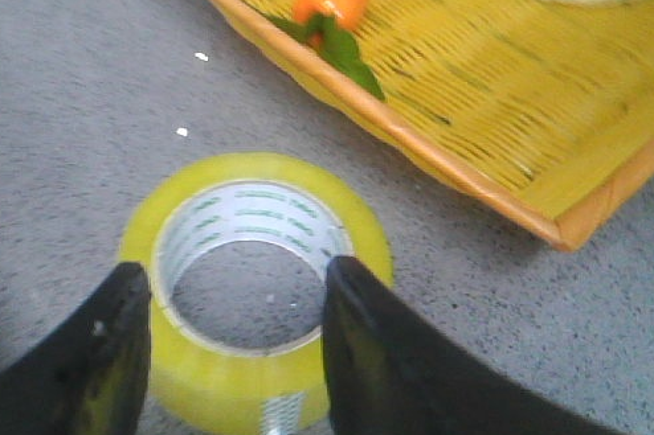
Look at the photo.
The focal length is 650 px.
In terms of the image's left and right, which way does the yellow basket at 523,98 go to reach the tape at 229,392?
Left
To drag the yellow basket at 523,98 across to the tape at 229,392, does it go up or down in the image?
Down
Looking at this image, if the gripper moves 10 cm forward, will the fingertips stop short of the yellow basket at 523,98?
Yes
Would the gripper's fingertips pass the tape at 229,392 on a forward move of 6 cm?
No
